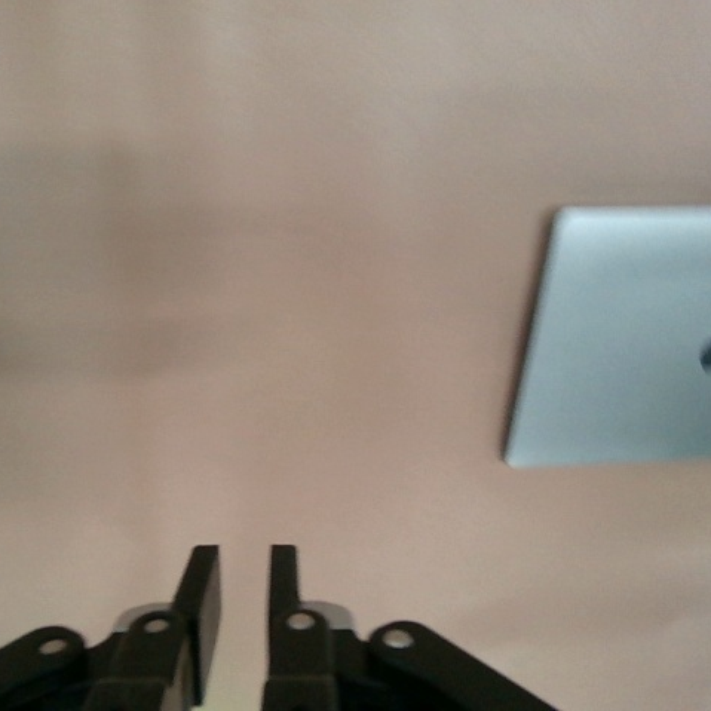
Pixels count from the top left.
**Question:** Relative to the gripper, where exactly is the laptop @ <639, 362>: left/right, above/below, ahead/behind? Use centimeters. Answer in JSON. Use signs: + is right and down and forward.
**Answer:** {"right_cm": 28.5, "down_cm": -3.6, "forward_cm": 28.1}

